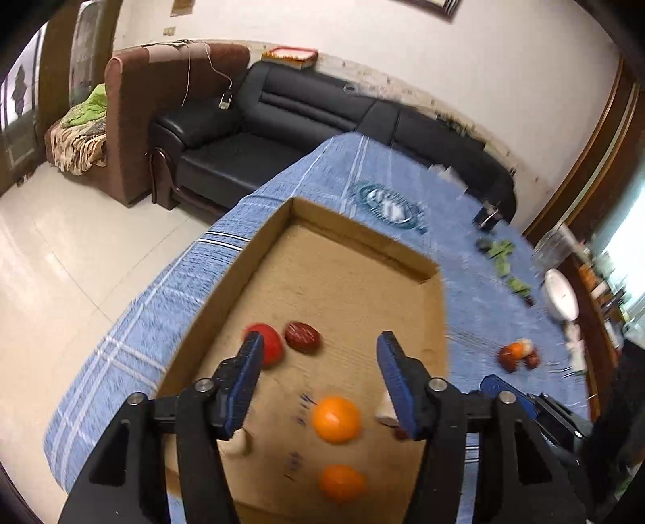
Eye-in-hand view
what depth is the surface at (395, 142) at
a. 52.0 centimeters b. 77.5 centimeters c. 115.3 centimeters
c. 115.3 centimeters
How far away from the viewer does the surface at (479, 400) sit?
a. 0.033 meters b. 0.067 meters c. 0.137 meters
b. 0.067 meters
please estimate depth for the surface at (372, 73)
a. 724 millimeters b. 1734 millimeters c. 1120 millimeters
c. 1120 millimeters
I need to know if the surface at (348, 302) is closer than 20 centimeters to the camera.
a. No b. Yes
a. No
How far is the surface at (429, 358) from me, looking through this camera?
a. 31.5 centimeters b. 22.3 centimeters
b. 22.3 centimeters
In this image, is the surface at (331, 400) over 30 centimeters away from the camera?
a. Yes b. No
b. No
